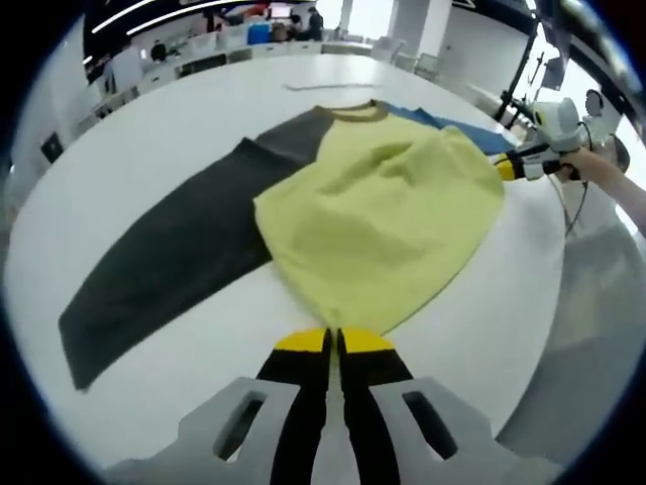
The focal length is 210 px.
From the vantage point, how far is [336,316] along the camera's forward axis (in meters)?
0.12

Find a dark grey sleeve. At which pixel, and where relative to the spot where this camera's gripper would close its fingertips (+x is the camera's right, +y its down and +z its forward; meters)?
(167, 263), offset (-0.124, -0.030, 0.004)

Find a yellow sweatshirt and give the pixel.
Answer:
(384, 212)

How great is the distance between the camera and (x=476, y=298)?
0.464 feet

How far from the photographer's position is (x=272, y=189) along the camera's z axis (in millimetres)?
159

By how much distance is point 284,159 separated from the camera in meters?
0.21

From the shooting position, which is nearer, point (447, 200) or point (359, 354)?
point (359, 354)

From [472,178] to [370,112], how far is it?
19.3cm

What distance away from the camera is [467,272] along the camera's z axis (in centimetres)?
15.5

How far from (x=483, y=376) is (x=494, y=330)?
4.0cm

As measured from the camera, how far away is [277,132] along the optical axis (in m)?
0.24

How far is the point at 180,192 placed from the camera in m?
0.17

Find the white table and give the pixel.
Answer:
(130,140)

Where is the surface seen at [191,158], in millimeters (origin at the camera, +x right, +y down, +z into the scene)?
(-168, -94, 203)

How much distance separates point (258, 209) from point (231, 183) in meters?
0.06

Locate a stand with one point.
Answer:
(519, 78)

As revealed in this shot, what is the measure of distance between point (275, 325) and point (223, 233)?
80mm

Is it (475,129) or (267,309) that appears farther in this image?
(475,129)

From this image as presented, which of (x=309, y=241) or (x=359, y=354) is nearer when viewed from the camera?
(x=359, y=354)

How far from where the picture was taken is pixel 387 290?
0.455 feet

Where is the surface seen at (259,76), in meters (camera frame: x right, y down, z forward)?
(-0.196, -0.438, 0.438)

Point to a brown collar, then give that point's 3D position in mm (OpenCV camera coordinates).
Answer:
(355,113), at (38, -195, 298)
